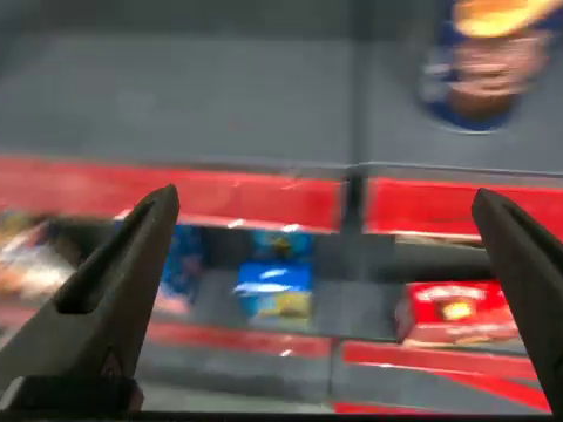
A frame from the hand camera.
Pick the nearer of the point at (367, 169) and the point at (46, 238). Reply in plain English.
Depth-wise, of the point at (367, 169) and the point at (46, 238), the nearer is the point at (367, 169).

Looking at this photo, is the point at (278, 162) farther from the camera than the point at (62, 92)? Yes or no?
no

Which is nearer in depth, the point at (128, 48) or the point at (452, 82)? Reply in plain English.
Between the point at (128, 48) and the point at (452, 82), the one closer to the camera is the point at (452, 82).

